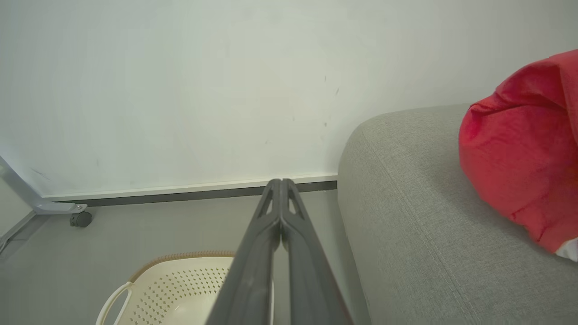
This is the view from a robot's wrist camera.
the spot at (x=327, y=152) depth value (cm): 69.8
the spot at (x=286, y=173) depth value (cm): 74.5
the spot at (x=150, y=150) depth value (cm): 70.4
